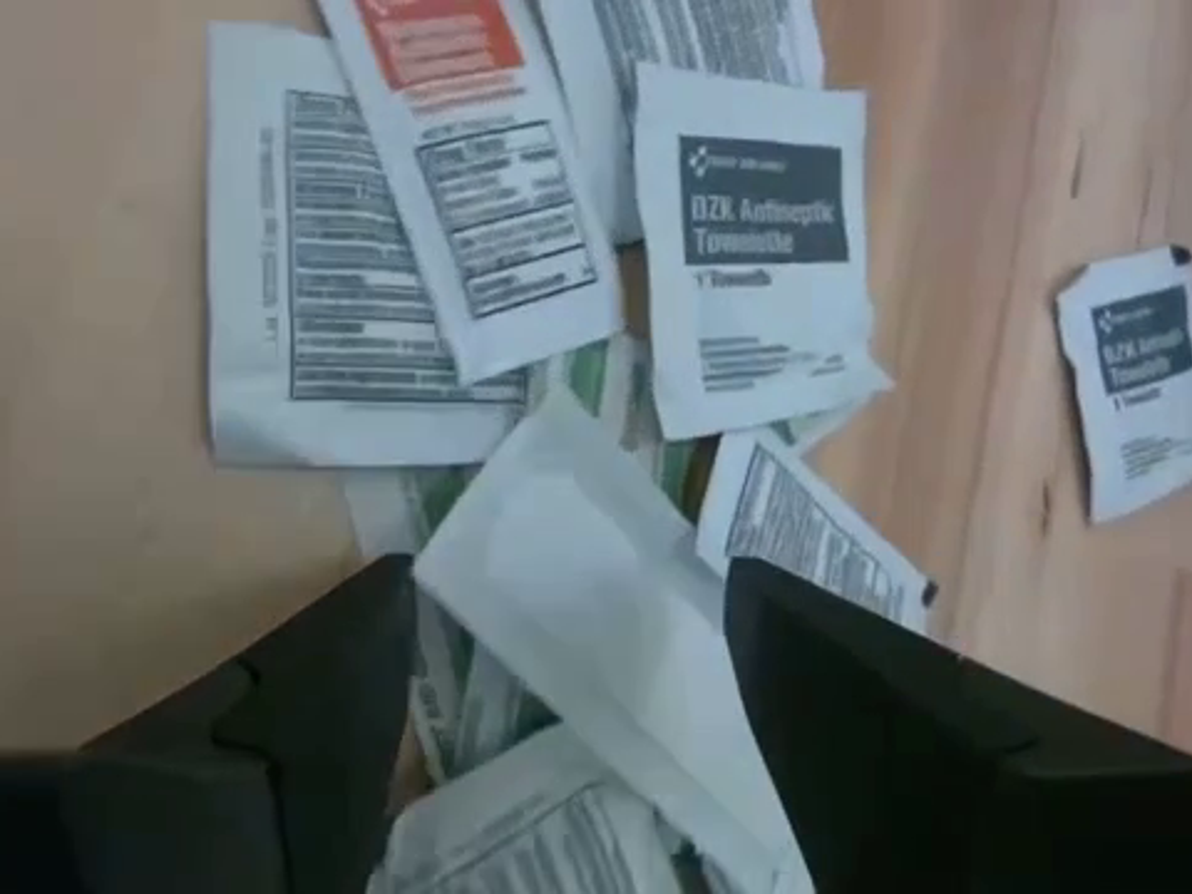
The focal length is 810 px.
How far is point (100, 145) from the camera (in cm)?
9.6
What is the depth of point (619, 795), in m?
0.122
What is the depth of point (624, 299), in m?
0.124
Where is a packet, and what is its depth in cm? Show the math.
Pixel: (1131, 321)
Edge pixels: (1121, 259), (1160, 497)
Span in pixels = √((1160 - 1121)² + (497 - 259)²) = 241 px
Real span ≈ 5.5 cm
Depth = focal length · real span / span in pixels = 810 · 5.5 / 241 = 18.5 cm
